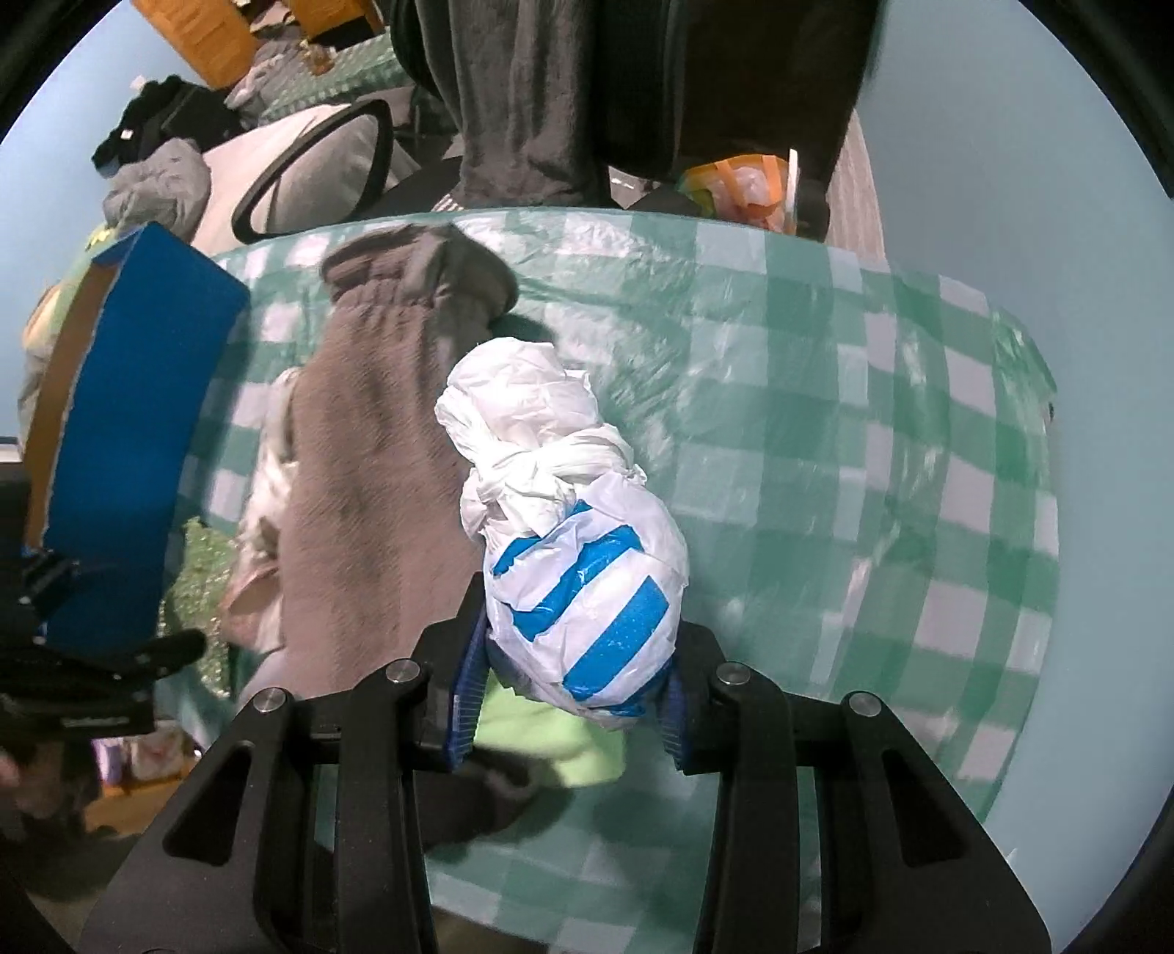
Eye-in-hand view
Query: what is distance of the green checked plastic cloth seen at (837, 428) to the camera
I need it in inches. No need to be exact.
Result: 7 inches
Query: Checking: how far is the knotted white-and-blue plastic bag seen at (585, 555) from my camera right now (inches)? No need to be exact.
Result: 3 inches
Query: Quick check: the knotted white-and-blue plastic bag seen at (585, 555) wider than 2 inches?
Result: No
